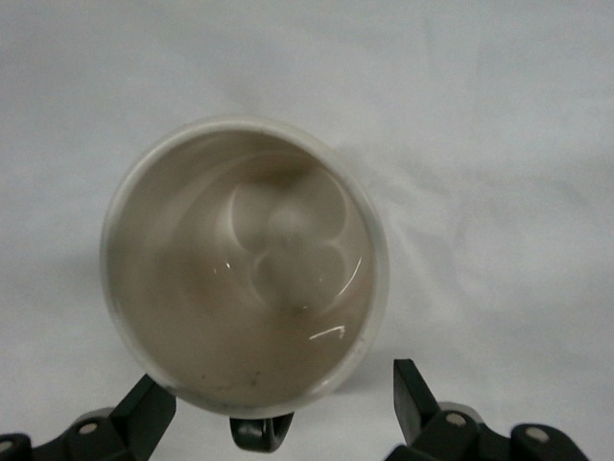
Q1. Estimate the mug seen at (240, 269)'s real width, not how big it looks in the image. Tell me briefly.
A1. Side to side, the width of the mug seen at (240, 269) is about 11.4 centimetres.

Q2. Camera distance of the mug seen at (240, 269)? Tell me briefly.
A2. The mug seen at (240, 269) lies at roughly 18.0 centimetres from the camera.

